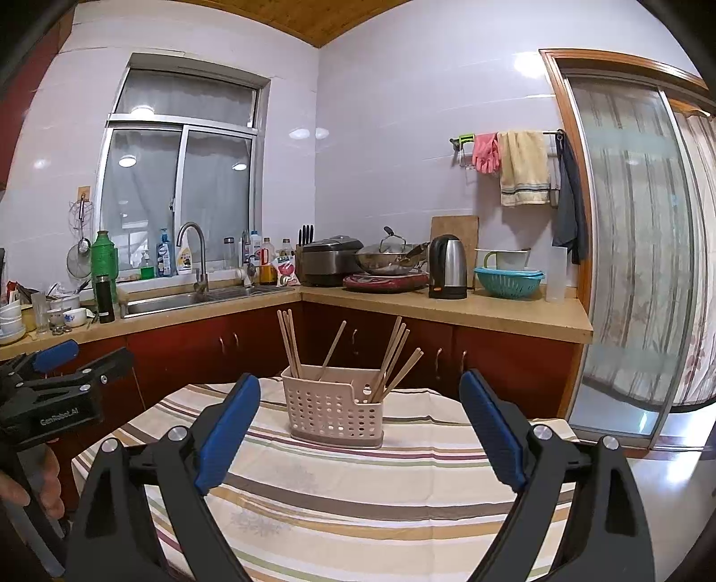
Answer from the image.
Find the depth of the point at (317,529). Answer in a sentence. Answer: The depth of the point at (317,529) is 11 in.
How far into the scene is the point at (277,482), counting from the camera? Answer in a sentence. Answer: Looking through the camera, the point at (277,482) is about 15 in away.
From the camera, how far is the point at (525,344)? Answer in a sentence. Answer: The estimated depth of the point at (525,344) from the camera is 25 in.
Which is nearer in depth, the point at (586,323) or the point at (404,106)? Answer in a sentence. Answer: Of the point at (404,106) and the point at (586,323), the one nearer the lens is the point at (586,323).
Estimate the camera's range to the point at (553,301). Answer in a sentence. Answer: The distance from the camera to the point at (553,301) is 33 in.
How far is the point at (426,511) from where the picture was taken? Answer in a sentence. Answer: The point at (426,511) appears at a camera distance of 12 in.
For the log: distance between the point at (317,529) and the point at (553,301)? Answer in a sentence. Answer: The point at (317,529) and the point at (553,301) are 40 in apart.
